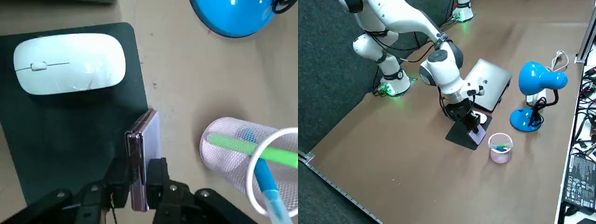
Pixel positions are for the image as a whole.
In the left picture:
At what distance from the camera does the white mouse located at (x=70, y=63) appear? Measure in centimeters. 18.0 centimeters
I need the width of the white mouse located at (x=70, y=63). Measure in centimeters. 5.6 centimeters
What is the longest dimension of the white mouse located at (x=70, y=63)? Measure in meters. 0.110 meters
